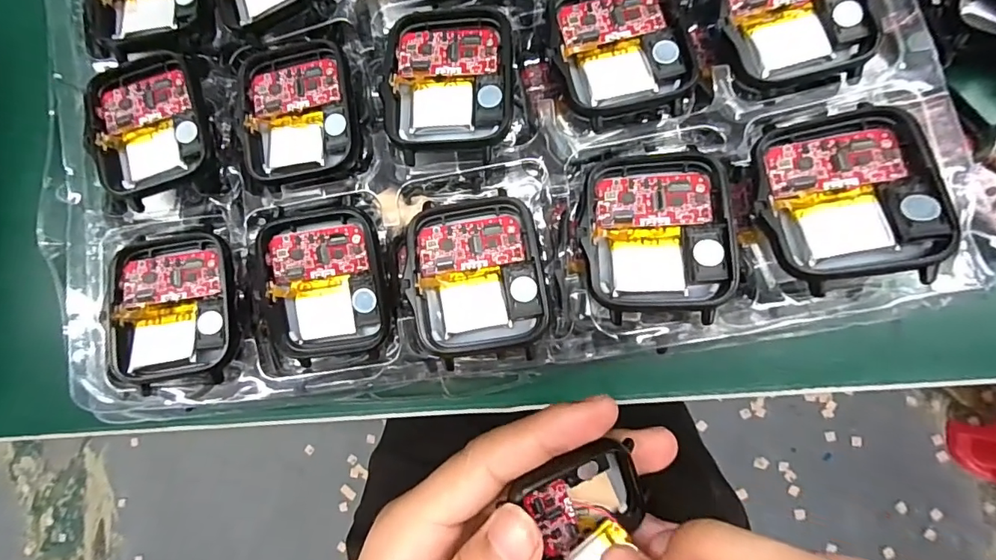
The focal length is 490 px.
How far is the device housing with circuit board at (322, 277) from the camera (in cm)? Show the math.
Edges: (308, 211), (308, 367)
Physical span ≈ 4.8 cm
Span in the image = 367 − 211 = 156 px
Depth = focal length × physical span ÷ span in the image = 490 × 4.8 ÷ 156 = 15.1 cm
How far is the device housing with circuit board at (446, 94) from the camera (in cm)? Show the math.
Edges: (446, 10), (446, 149)
Physical span ≈ 4.2 cm
Span in the image = 149 − 10 = 139 px
Depth = focal length × physical span ÷ span in the image = 490 × 4.2 ÷ 139 = 14.8 cm
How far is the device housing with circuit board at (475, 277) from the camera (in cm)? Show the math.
Edges: (475, 200), (475, 354)
Physical span ≈ 4.4 cm
Span in the image = 354 − 200 = 154 px
Depth = focal length × physical span ÷ span in the image = 490 × 4.4 ÷ 154 = 14.0 cm
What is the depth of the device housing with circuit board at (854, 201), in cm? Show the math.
Edges: (754, 214), (957, 215)
Physical span ≈ 5.3 cm
Span in the image = √((957 − 754)² + (215 − 214)²) = 203 px
Depth = focal length × physical span ÷ span in the image = 490 × 5.3 ÷ 203 = 12.8 cm
